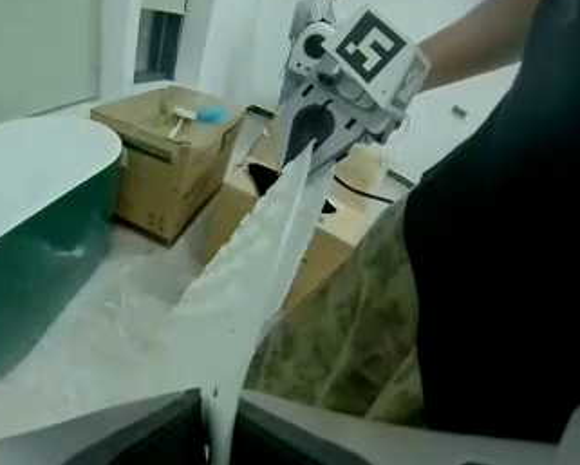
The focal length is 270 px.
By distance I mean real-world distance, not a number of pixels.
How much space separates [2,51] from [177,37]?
1502 millimetres

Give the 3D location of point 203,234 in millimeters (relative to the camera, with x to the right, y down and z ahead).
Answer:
(-462, 7, 1421)

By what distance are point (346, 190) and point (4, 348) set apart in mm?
1424

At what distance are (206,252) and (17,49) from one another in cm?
128.1

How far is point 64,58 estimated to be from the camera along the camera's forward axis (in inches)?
36.46

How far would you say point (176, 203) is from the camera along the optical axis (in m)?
1.06

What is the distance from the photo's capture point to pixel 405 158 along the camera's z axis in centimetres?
324.6

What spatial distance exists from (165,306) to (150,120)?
2.612ft

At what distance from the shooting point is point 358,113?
284 mm

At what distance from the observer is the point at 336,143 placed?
299 millimetres

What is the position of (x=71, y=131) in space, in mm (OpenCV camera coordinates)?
(-826, -427, 815)

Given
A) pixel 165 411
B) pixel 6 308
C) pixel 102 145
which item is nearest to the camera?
pixel 165 411

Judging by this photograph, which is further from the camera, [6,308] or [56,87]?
[56,87]

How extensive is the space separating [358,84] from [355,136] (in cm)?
5.3

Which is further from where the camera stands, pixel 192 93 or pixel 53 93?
pixel 192 93

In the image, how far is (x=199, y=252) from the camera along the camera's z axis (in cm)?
131.2

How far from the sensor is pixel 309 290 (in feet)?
3.87

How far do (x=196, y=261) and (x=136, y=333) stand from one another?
478mm

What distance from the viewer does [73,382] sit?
0.62 metres

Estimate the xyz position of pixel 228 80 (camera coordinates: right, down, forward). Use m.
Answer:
(-0.540, -1.532, 2.518)

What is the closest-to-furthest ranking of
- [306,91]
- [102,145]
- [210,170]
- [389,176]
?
[306,91], [102,145], [210,170], [389,176]

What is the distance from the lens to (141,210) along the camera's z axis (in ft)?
3.66

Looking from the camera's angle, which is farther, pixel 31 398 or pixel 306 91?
pixel 31 398
